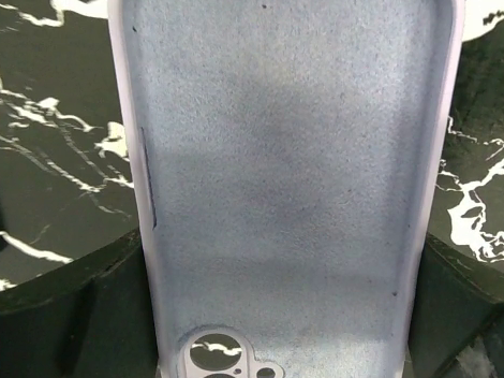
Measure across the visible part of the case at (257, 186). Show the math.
True size: about 7.3 cm
Opposite edges: (134, 183), (432, 192)
Apparent size = sqrt((432 - 134)^2 + (192 - 183)^2) = 298 px
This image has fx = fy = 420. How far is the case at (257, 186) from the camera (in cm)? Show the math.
Distance from the camera = focal length * true size / apparent size = 420 * 7.3 / 298 = 10.3 cm
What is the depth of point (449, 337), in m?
0.105
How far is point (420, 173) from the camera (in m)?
0.105
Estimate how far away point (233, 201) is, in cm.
10.6
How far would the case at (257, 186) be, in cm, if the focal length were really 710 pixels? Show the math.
Distance from the camera = focal length * true size / apparent size = 710 * 7.3 / 298 = 17.4 cm
